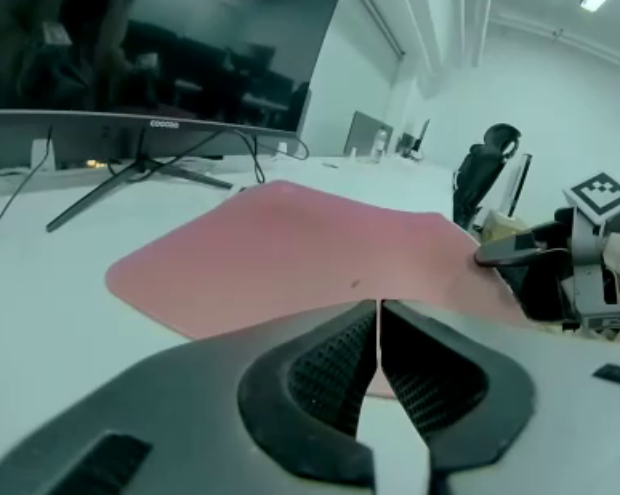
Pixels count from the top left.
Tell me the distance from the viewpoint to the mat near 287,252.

about 0.32 m

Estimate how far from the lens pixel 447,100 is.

about 2.30 m

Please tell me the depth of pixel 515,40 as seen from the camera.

about 1.53 m

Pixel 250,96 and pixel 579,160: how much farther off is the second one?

about 1.26 m

